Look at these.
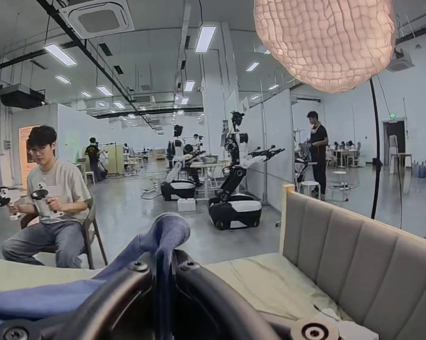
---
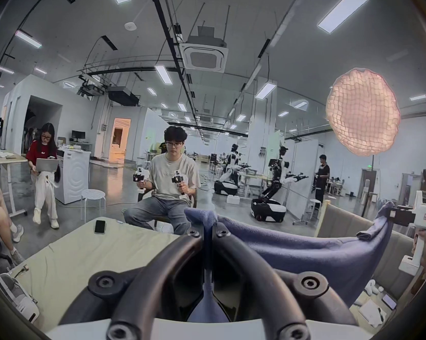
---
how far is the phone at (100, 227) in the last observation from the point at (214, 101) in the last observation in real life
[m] 7.57 meters
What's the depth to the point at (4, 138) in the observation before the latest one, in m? 4.33 meters
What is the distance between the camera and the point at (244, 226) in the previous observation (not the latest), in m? 2.61 meters
